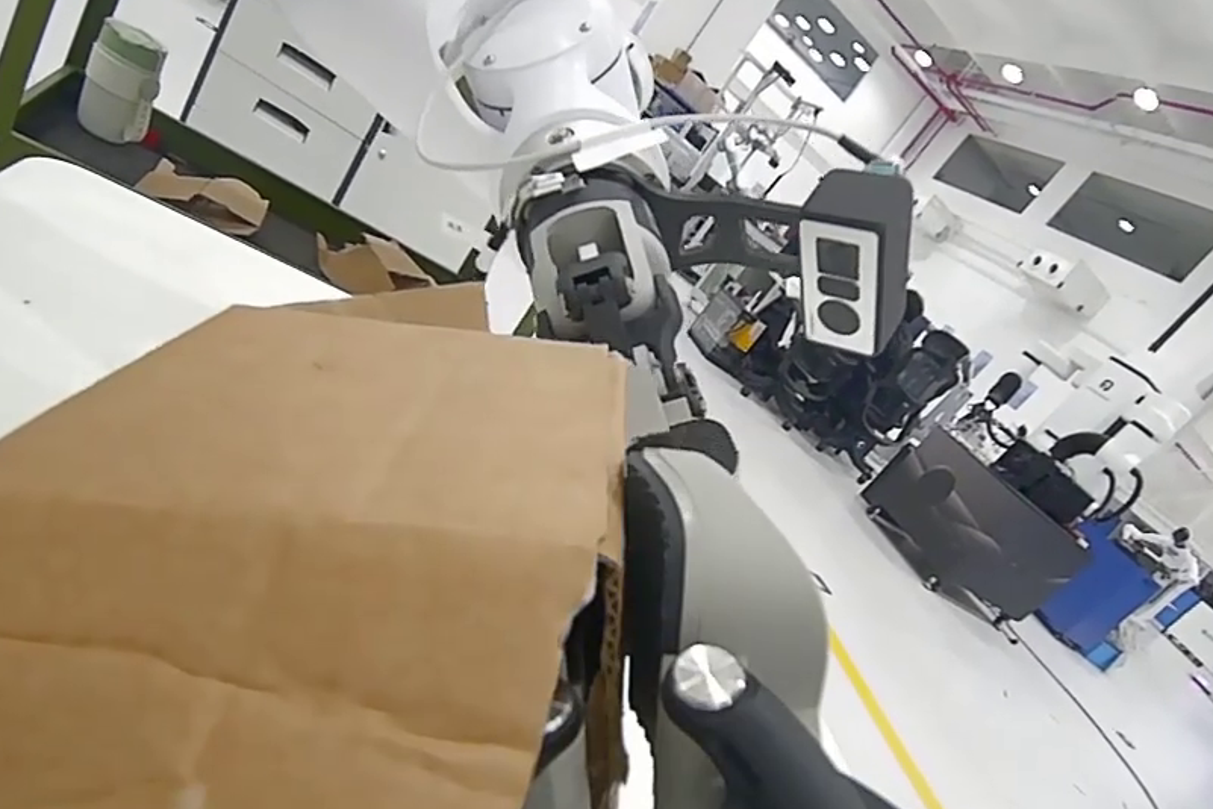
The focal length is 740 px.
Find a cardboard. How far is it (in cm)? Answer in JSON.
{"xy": [230, 206], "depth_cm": 99.1}
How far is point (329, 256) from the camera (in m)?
1.07
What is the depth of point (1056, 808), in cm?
270.4
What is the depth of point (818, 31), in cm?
623.8
